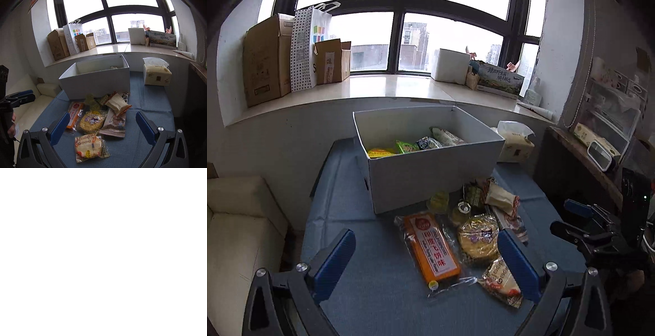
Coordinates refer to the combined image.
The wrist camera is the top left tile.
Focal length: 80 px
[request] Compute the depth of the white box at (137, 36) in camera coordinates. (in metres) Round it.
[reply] 0.59 metres.
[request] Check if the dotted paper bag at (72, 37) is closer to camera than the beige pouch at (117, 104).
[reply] No.
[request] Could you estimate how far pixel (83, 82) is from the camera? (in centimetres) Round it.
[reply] 30 centimetres.
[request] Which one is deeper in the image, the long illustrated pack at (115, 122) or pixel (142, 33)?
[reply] Pixel (142, 33).
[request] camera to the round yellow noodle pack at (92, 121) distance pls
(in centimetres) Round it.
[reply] 23 centimetres.
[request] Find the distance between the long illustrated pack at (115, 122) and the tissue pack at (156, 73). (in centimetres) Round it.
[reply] 27 centimetres.
